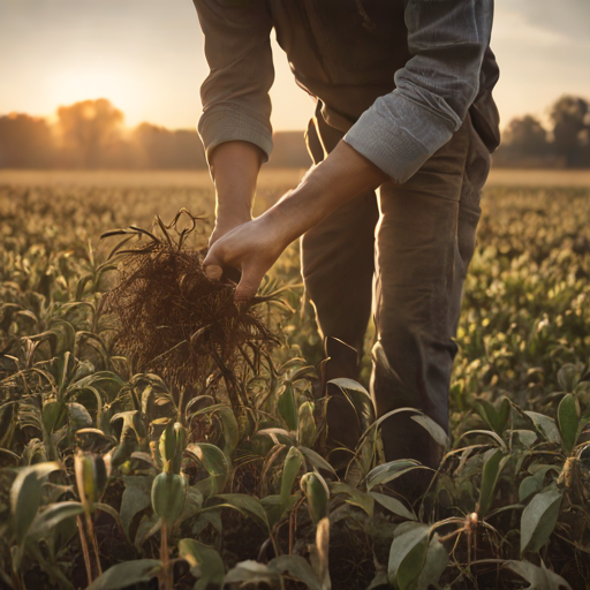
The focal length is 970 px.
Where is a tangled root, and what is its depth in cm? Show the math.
Position in the image: (181, 311)
Opposite edges: (110, 233), (239, 392)
Size in pixels = √((239 - 110)² + (392 - 233)²) = 205 px
Actual size ≈ 39.5 cm
Distance = focal length × actual size / size in pixels = 970 × 39.5 / 205 = 186.9 cm
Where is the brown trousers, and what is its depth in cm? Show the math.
Position in the image: (399, 280)
Opposite edges: (392, 460), (468, 118)
Size in pixels = √((468 - 392)² + (460 - 118)²) = 350 px
Actual size ≈ 69.9 cm
Distance = focal length × actual size / size in pixels = 970 × 69.9 / 350 = 193.7 cm
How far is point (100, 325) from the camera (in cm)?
215.6
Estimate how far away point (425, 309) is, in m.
1.905
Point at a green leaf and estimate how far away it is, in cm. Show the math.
Position in the image: (28, 496)
Opposite edges: (16, 541), (39, 463)
Size in pixels = √((39 - 16)² + (541 - 463)²) = 81 px
Actual size ≈ 10.9 cm
Distance = focal length × actual size / size in pixels = 970 × 10.9 / 81 = 130.5 cm
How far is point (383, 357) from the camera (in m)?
1.943
